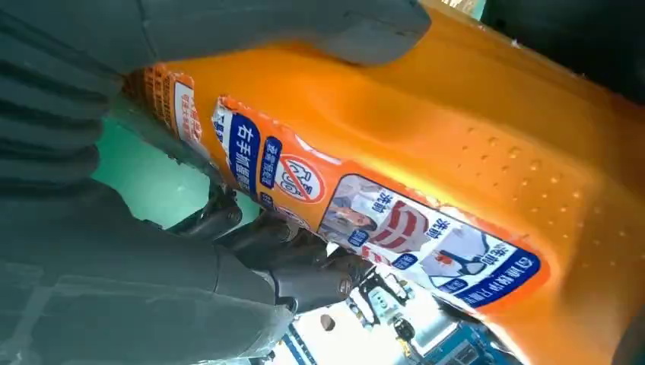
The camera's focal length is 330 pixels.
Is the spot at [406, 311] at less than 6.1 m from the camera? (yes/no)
yes

